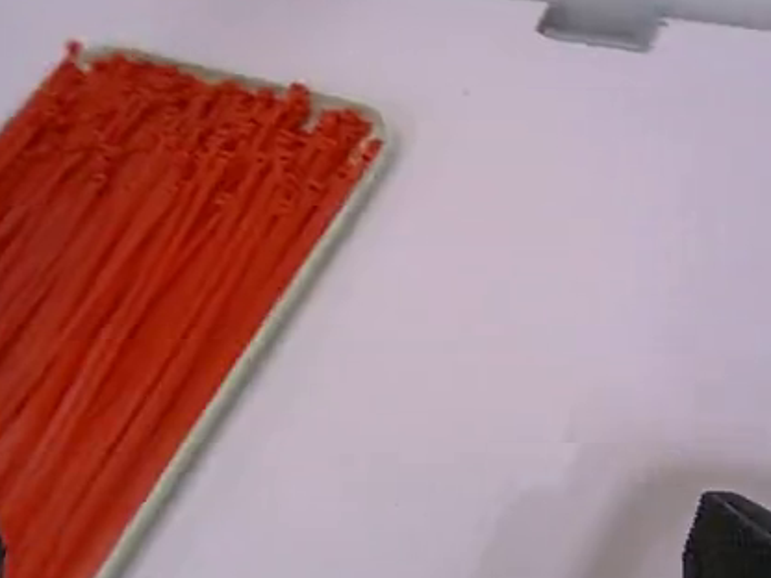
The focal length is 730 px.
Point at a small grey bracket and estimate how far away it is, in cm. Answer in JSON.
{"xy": [612, 28], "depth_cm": 41.7}
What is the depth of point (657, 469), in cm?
27.3
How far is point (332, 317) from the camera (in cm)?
34.7
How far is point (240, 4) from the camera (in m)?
0.515
